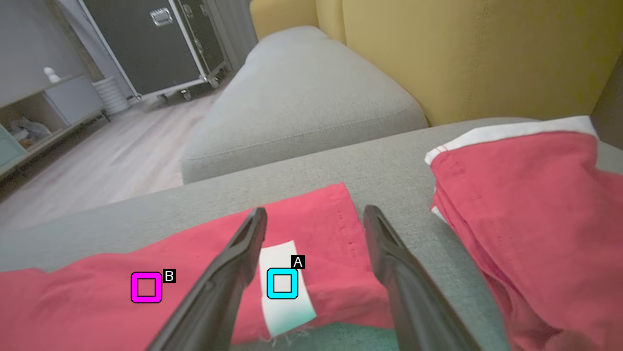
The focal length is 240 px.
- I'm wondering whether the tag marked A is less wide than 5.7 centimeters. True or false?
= true
